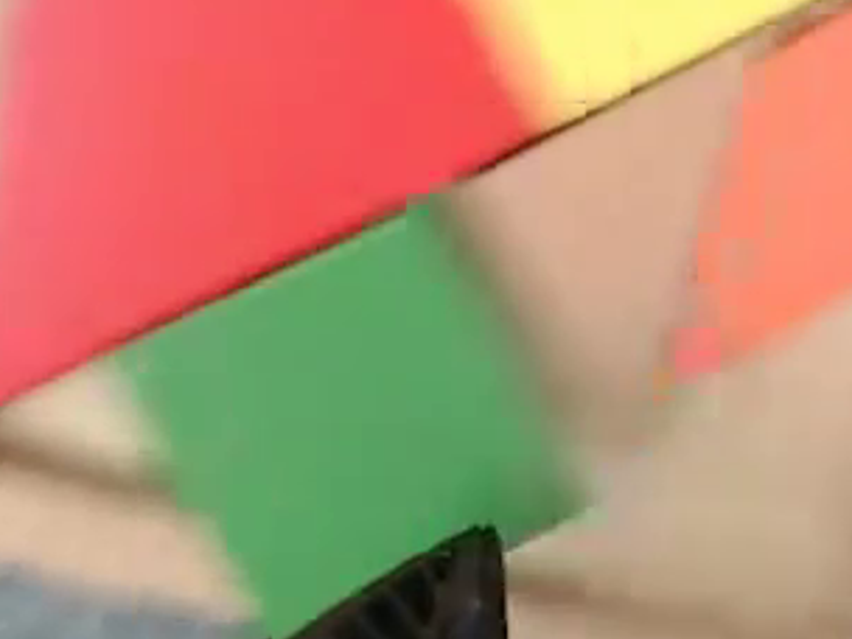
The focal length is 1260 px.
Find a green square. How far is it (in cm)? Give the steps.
Position in the image: (346, 413)
Endpoints: (187, 506), (517, 350)
Span in the image = sqrt((517 - 187)^2 + (506 - 350)^2) = 365 px
Real span ≈ 3.7 cm
Depth = focal length * real span / span in the image = 1260 * 3.7 / 365 = 12.8 cm
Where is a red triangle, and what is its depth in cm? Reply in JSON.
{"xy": [245, 65], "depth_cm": 11.9}
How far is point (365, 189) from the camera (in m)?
0.124
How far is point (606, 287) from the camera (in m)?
0.130
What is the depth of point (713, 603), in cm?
14.7
